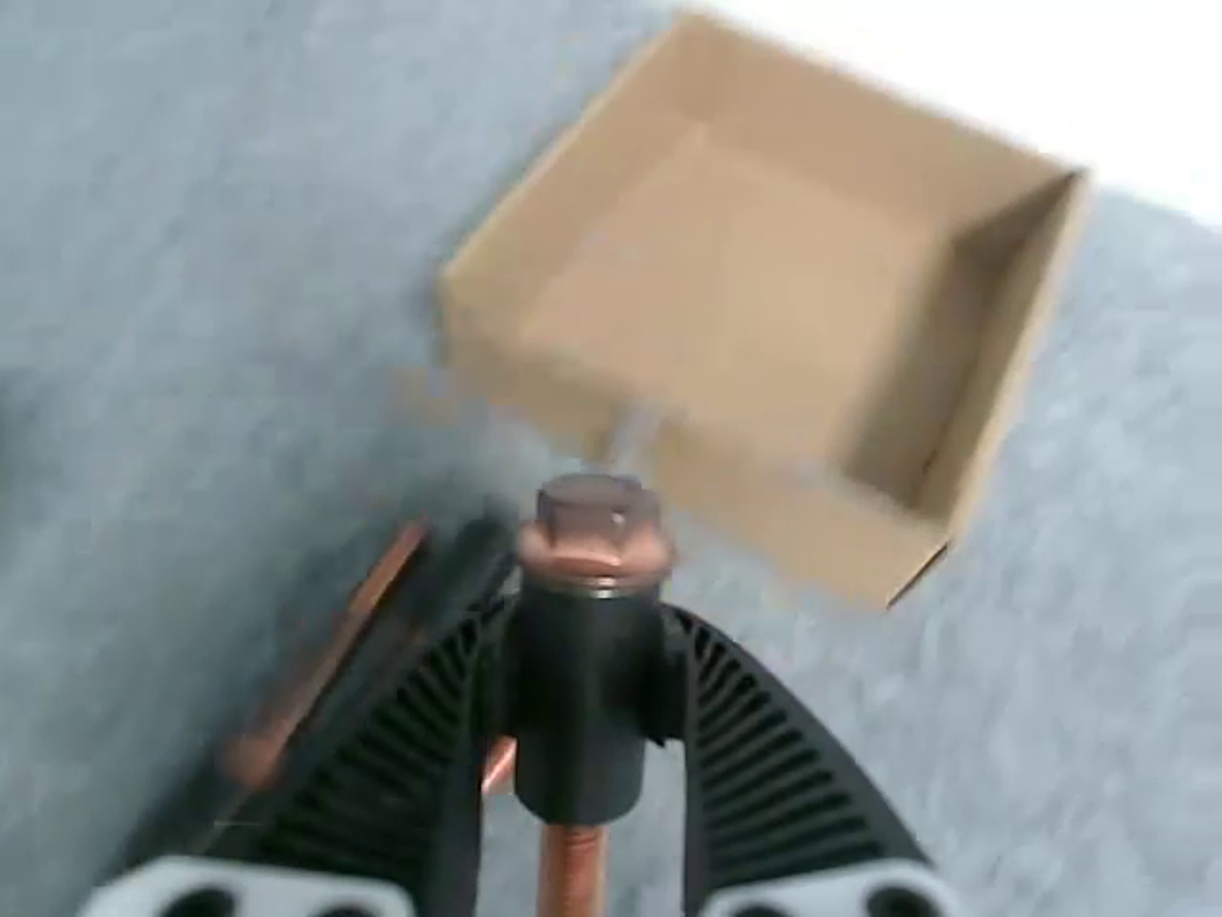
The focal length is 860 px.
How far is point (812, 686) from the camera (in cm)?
24.0
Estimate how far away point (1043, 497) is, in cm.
27.8
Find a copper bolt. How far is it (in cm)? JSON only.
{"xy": [569, 851], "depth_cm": 12.0}
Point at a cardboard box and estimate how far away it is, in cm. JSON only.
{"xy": [760, 249], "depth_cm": 32.0}
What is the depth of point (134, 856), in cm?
20.4
